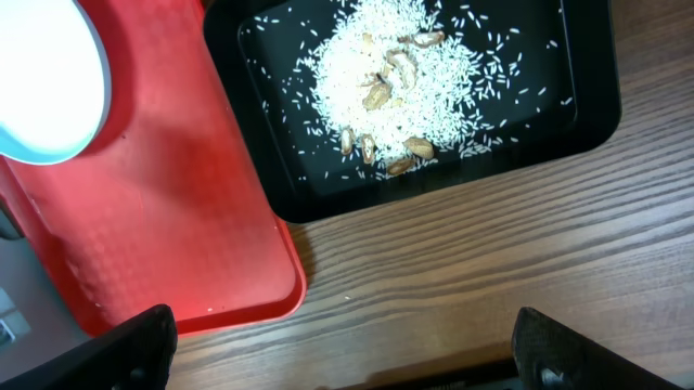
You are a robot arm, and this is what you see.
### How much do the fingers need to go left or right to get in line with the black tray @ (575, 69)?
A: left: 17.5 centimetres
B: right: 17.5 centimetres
B

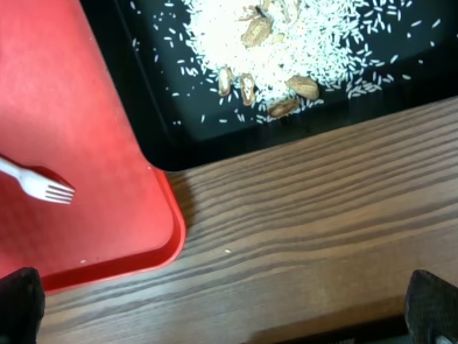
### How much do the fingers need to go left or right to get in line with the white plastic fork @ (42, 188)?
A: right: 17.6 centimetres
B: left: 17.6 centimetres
B

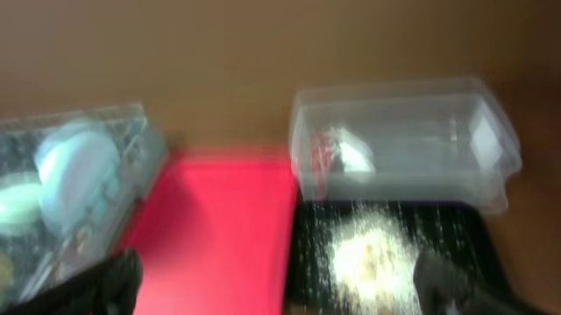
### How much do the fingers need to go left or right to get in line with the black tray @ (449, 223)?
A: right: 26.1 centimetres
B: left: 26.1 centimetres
A

